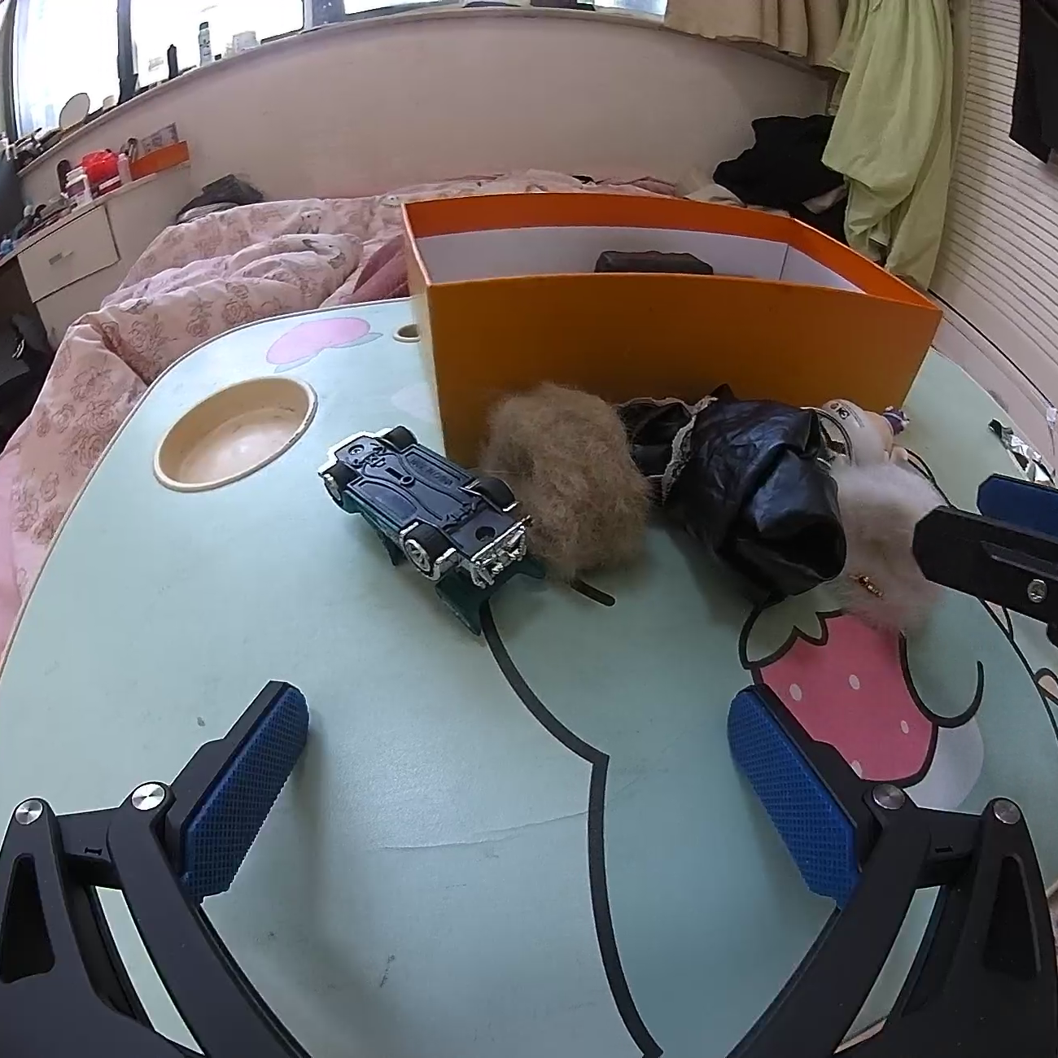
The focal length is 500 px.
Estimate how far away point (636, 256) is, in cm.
21.2
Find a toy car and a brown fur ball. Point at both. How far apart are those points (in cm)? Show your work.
Toy car: at (457, 526), depth ≈ 11.8 cm
Brown fur ball: at (557, 442), depth ≈ 12.1 cm
Gap in the image plane ≈ 3.2 cm
Depth gap = 12.1 - 11.8 = 0.3 cm
Distance = √(gap in the image plane² + depth gap²) = √(3.2² + 0.3²) = 3.2 cm
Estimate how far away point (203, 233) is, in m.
0.602
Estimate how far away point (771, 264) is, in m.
0.250
